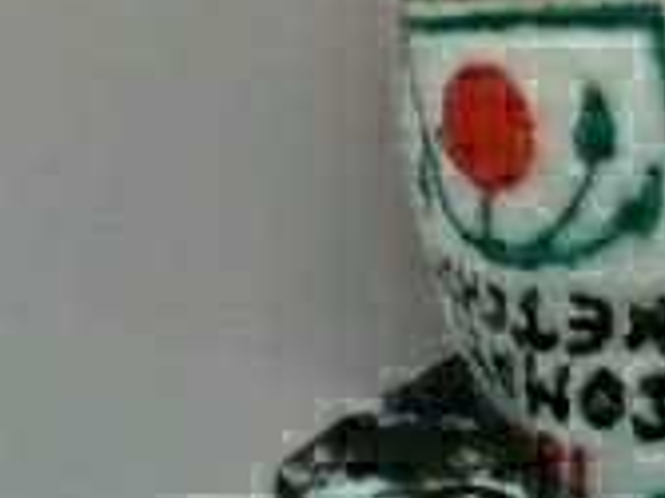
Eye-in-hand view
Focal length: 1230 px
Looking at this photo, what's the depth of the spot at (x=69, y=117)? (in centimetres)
18.3 cm
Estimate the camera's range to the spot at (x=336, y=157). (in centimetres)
18.0 cm
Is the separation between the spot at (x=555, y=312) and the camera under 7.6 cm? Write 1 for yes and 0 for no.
0
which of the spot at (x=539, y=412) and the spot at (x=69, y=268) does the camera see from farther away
The spot at (x=69, y=268)
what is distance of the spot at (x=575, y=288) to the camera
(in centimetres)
12.3 cm
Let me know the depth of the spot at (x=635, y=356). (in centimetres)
12.2 cm
